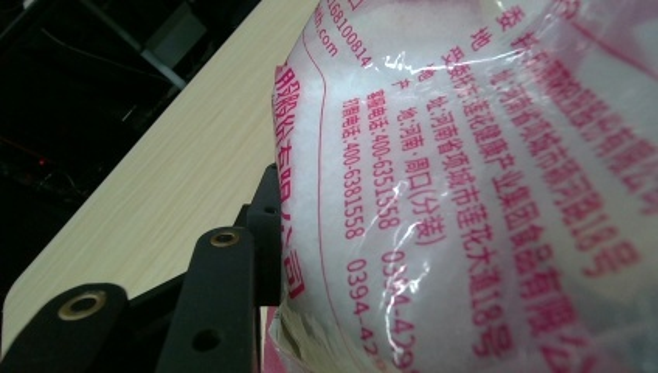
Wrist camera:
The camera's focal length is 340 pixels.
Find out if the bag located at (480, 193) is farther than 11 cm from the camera Nope
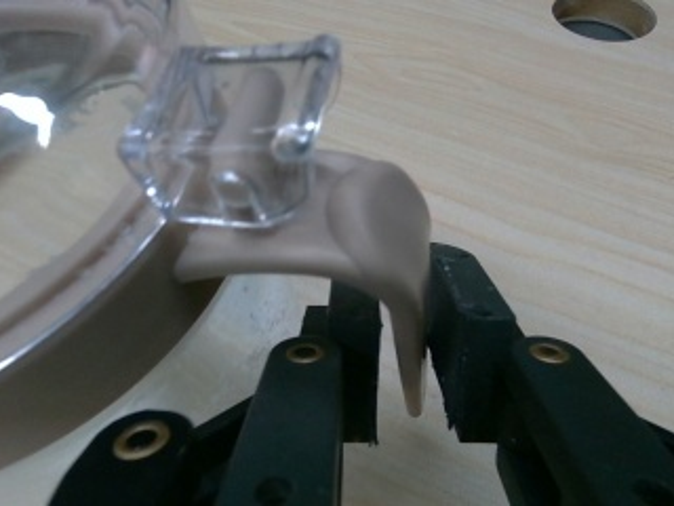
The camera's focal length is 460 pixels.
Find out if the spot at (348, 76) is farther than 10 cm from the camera Yep
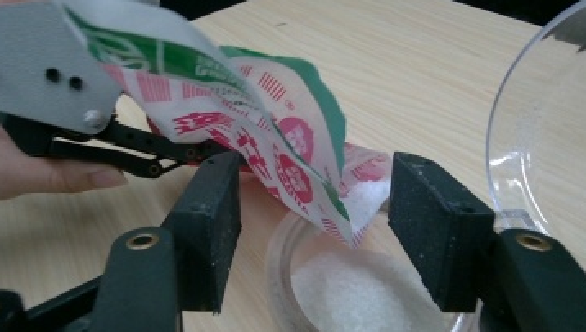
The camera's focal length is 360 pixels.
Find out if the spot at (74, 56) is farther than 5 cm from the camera Yep
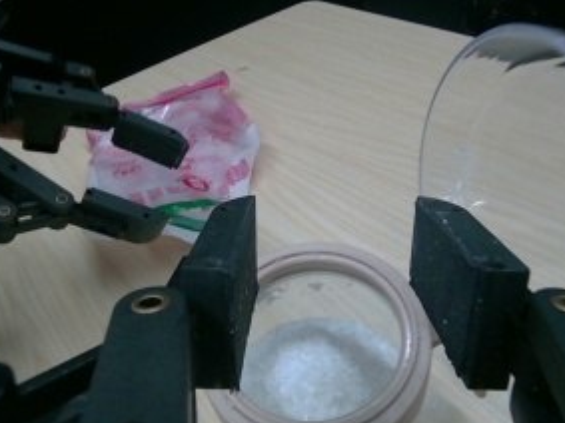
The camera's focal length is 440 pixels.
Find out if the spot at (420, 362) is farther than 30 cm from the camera Nope
